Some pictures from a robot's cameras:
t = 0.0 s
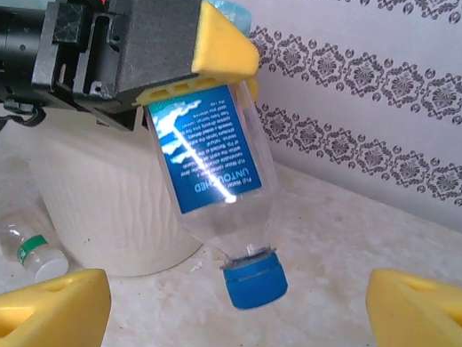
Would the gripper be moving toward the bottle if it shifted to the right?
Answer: No.
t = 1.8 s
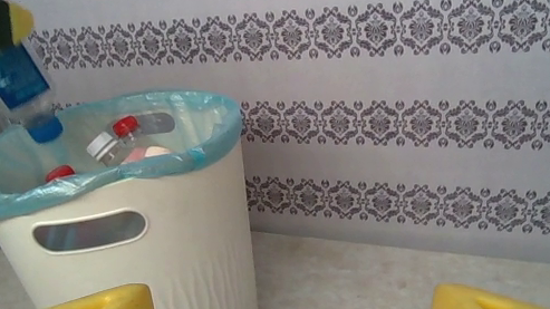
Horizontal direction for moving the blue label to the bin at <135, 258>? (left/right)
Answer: right
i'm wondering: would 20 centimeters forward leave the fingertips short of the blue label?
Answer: Yes.
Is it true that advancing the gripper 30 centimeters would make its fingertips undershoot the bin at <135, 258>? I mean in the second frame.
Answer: No.
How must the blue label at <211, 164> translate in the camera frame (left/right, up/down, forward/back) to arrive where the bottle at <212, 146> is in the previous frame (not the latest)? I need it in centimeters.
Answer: 0.1 right; 0.8 up; 0.1 forward
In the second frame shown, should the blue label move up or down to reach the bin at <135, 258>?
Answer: down
